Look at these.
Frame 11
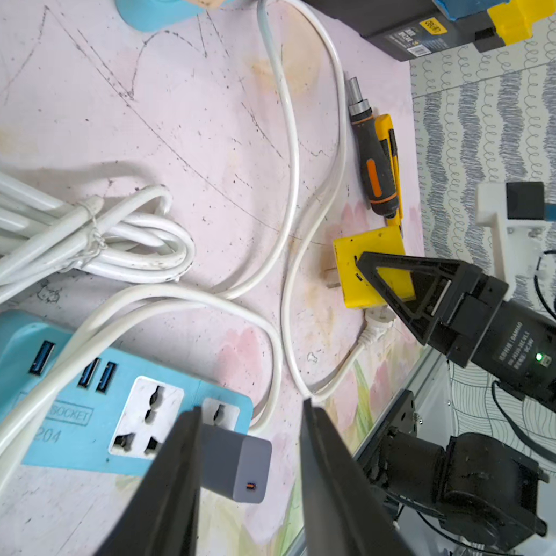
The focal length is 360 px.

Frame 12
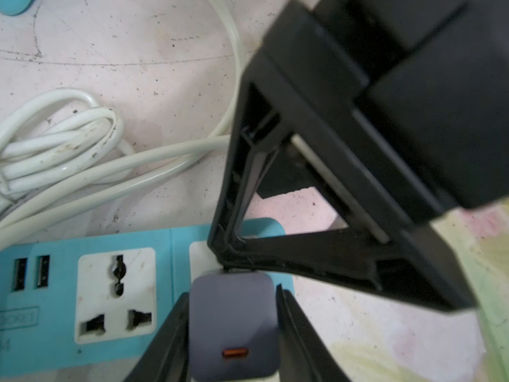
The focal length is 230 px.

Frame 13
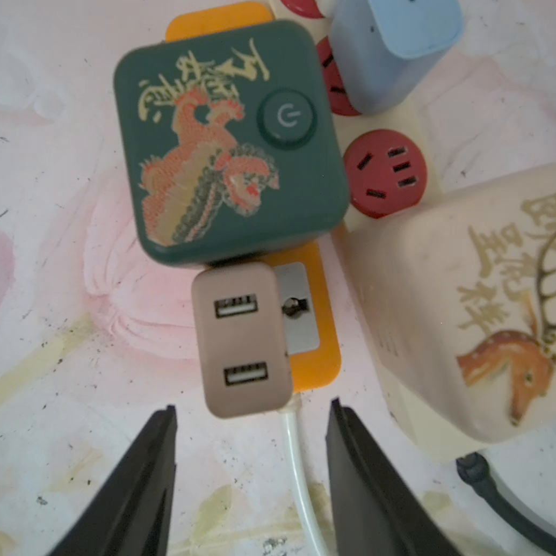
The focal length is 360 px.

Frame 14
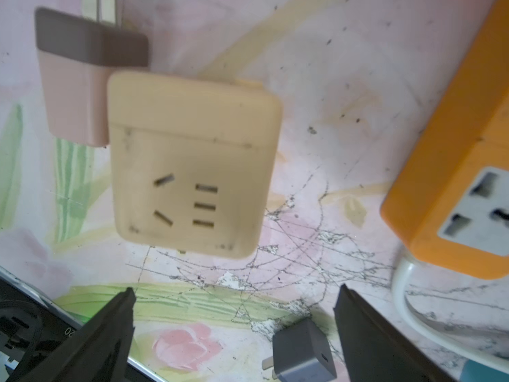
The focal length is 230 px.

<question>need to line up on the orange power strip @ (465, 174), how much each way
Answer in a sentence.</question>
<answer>I'd say 3.6 in right and 1.9 in up.</answer>
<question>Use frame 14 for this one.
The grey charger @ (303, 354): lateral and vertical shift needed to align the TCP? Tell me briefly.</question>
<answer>1.7 in right and 3.1 in down.</answer>
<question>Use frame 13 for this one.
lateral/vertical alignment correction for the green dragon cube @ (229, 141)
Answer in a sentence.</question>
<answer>Adjust 0.2 in left and 2.6 in up.</answer>
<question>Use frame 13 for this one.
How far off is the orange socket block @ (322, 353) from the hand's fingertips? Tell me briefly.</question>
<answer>2.2 in from the fingertips.</answer>
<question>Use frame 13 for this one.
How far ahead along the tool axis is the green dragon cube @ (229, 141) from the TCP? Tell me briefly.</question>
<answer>Something like 1.0 in.</answer>
